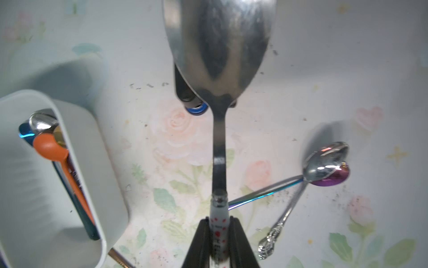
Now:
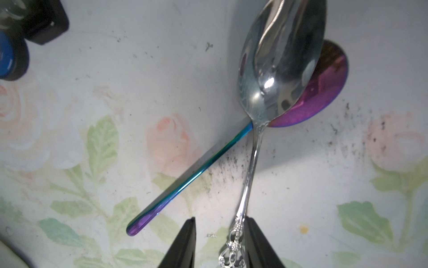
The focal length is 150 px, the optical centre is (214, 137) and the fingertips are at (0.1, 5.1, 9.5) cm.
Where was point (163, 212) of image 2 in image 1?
[237, 207]
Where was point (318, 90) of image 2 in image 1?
[337, 177]
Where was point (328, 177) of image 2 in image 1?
[329, 216]
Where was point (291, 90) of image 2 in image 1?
[327, 173]
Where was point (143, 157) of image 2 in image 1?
[241, 175]
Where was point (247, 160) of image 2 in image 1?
[293, 194]
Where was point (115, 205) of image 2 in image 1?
[211, 194]
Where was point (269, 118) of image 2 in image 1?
[315, 180]
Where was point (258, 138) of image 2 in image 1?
[303, 186]
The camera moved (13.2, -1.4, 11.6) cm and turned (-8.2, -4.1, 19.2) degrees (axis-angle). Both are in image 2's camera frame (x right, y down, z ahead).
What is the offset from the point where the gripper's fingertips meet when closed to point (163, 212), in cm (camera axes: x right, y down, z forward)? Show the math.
Match in image 1: (237, 207)
Lens distortion: small
With the camera's turn undone = (237, 207) rotated by (8.2, 4.1, -19.2) degrees = (264, 171)
Parallax in x = 264 - 163 = 101 px
Pixels from centre = 264 - 214 = 50 px
Depth = (focal length × move right - pixels from centre × move ahead) / parallax = (150 × 13.2 - 50 × 11.6) / 101 = (1980 - 580) / 101 = 1400 / 101 = 13.9 cm
Right of the camera ≈ -4.8 cm
Down from the camera ≈ 6.5 cm
Offset = (right, down, depth) - fingertips = (-4.8, 6.5, 13.9) - (0.1, 5.1, 9.5) = (-4.9, 1.4, 4.4) cm
Between the fingers? no
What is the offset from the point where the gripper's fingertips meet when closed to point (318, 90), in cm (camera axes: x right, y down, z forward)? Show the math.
Match in image 1: (337, 177)
Lens distortion: small
With the camera's turn undone = (337, 177) rotated by (8.2, 4.1, -19.2) degrees = (358, 110)
Parallax in x = 358 - 318 = 40 px
Pixels from centre = 358 - 214 = 144 px
Depth = (focal length × move right - pixels from centre × move ahead) / parallax = (150 × 13.2 - 144 × 11.6) / 40 = (1980 - 1670.4) / 40 = 309.6 / 40 = 7.7 cm
Right of the camera = (x - centre x) × depth / focal length = (318 - 214) × 7.7 / 150 = 5.3 cm
Down from the camera = (y - centre y) × depth / focal length = (90 - 137) × 7.7 / 150 = -2.4 cm
Offset = (right, down, depth) - fingertips = (5.3, -2.4, 7.7) - (0.1, 5.1, 9.5) = (5.2, -7.5, -1.8) cm
Between the fingers? no
